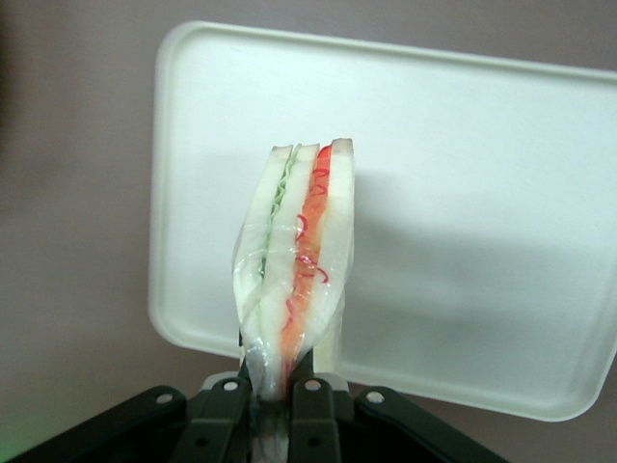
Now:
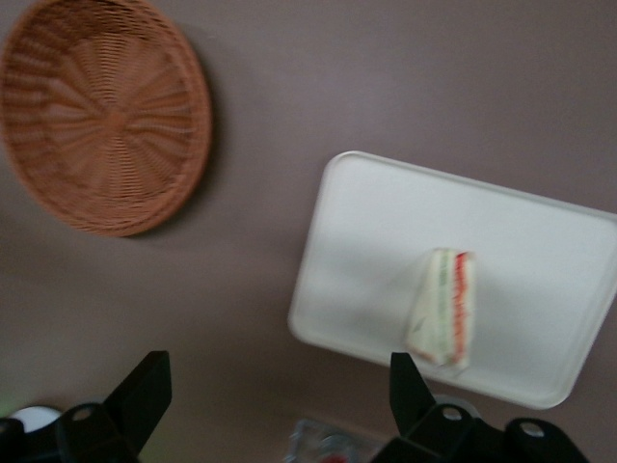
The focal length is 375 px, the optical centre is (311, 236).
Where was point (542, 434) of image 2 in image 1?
on the gripper
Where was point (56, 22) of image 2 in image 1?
out of view
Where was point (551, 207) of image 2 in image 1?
[543, 87]
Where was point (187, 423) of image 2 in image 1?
out of view
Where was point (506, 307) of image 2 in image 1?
[482, 267]
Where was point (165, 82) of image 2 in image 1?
out of view
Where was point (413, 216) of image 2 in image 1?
[313, 131]
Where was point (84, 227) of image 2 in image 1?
out of view
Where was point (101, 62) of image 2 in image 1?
out of view
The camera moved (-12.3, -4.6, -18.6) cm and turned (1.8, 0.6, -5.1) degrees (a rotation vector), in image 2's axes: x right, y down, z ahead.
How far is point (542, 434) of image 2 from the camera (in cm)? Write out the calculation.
In image 1: it moves with the camera, so can't triangulate
Estimated depth ≈ 9.2 cm
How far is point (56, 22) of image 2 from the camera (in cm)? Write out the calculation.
In image 1: out of view, so can't triangulate
Estimated depth ≈ 45.3 cm
